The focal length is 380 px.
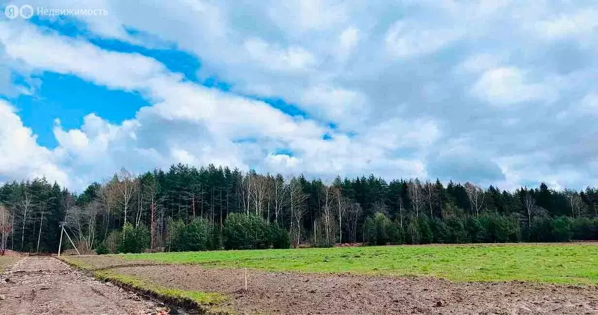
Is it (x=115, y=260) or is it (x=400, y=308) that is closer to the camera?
(x=400, y=308)

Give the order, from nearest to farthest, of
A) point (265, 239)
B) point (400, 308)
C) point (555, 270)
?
point (400, 308) < point (555, 270) < point (265, 239)

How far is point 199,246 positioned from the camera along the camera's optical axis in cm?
6881

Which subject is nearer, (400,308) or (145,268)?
(400,308)

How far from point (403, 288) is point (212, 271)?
14296 millimetres

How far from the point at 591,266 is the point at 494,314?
15272mm

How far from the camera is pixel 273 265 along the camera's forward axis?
96.5ft

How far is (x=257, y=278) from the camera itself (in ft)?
66.6

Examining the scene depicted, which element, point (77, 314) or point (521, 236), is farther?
point (521, 236)

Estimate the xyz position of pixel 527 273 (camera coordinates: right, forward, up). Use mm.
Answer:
(11647, 19594, -5920)

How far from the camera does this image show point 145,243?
69688 mm

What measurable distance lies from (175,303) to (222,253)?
3943 centimetres

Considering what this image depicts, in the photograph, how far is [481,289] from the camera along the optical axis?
15055 millimetres

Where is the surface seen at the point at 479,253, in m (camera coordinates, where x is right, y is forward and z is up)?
(17.03, 36.25, -9.08)

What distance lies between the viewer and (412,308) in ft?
40.6

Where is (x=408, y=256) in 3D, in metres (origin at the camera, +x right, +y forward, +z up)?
(9.88, 34.72, -8.96)

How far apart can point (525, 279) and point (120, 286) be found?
20.6 metres

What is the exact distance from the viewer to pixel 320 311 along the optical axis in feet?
40.5

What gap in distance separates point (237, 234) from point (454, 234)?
136 ft

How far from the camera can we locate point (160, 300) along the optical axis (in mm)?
16469

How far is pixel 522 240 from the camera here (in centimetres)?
7662

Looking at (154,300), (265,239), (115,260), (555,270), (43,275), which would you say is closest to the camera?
(154,300)

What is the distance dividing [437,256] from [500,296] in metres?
21.9
